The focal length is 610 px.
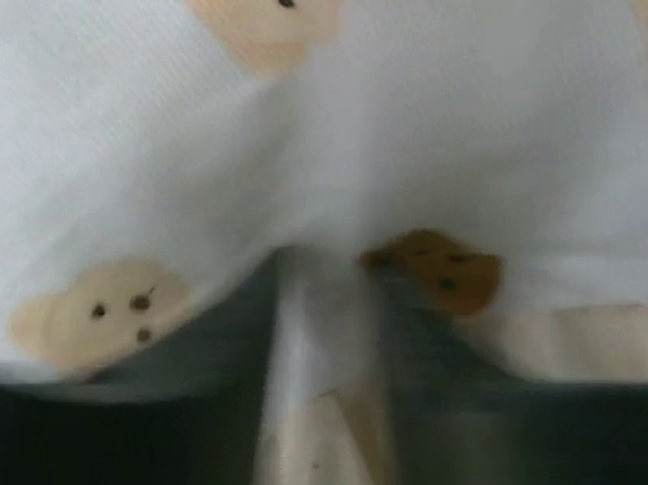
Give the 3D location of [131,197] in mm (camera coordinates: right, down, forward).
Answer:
(-36, -9, 115)

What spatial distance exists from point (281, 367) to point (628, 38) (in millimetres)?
95

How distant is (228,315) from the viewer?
103 millimetres

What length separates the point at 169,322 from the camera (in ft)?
0.435

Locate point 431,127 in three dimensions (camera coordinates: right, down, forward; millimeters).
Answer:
(19, -20, 104)

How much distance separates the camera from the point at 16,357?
5.35 inches

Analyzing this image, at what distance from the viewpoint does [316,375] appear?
0.138m

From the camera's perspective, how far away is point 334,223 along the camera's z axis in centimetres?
11.9

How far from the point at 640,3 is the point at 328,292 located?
0.077m

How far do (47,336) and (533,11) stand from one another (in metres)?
0.114

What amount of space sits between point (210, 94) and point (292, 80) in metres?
0.014

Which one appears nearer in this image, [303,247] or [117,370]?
[117,370]

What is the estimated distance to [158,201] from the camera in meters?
0.116

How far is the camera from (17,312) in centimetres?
13.0

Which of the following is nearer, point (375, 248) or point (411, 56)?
point (411, 56)

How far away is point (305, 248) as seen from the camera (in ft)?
0.403

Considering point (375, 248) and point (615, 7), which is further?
point (375, 248)

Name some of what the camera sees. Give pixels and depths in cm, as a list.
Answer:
- mattress [324,128]: 10.7 cm
